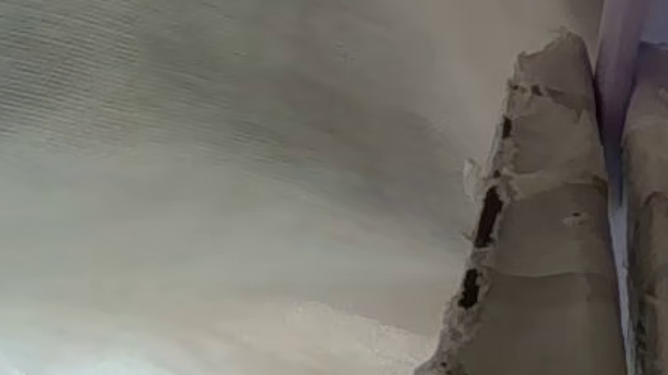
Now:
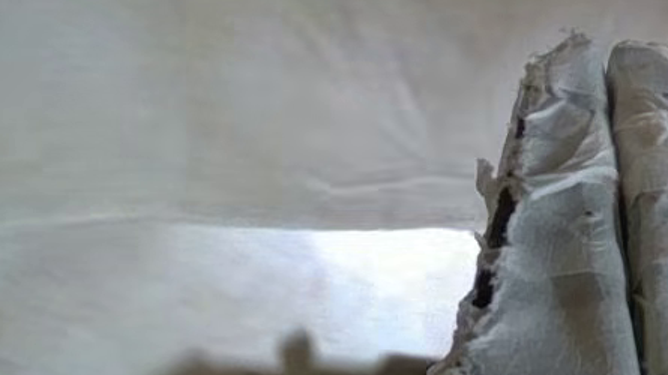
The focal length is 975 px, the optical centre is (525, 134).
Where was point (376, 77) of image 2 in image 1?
out of view
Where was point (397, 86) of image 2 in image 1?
out of view
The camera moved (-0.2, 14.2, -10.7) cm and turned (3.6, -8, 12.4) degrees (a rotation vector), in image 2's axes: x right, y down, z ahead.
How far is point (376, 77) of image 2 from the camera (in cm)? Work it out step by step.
In image 1: out of view, so can't triangulate
Estimated depth ≈ 34.8 cm
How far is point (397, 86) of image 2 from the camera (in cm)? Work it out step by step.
In image 1: out of view, so can't triangulate
Estimated depth ≈ 35.4 cm
